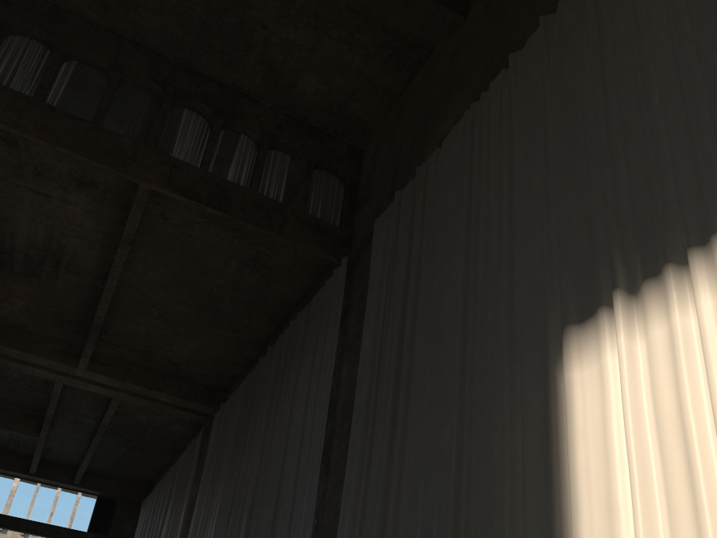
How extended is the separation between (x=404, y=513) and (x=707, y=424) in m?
3.64

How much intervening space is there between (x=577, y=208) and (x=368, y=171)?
7.29 metres

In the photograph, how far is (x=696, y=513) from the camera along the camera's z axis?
12.8 ft

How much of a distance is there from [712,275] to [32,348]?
15552 millimetres

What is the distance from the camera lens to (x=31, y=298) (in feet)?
50.7

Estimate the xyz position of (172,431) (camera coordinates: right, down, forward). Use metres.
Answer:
(-5.52, 4.80, 20.50)

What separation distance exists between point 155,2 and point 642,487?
10.9m

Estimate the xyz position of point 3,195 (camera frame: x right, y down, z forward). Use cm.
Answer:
(-624, -126, 1283)

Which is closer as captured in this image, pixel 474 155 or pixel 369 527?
pixel 369 527

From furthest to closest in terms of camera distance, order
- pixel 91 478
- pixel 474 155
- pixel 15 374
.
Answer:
pixel 91 478 → pixel 15 374 → pixel 474 155

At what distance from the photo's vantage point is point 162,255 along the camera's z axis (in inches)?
540

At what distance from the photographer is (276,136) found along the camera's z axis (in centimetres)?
1317

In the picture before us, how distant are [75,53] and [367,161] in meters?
5.18

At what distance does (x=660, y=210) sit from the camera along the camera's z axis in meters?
5.24

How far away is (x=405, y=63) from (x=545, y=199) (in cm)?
641

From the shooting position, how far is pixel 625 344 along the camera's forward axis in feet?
16.3

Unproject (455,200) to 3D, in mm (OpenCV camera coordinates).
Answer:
(1184, -824, 8789)

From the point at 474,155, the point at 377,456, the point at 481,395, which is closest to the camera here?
the point at 481,395

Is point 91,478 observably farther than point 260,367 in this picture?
Yes

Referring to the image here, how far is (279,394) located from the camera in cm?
1287

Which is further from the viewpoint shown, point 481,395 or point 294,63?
point 294,63

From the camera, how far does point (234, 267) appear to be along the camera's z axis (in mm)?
13786

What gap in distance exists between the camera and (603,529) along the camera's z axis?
14.8 ft
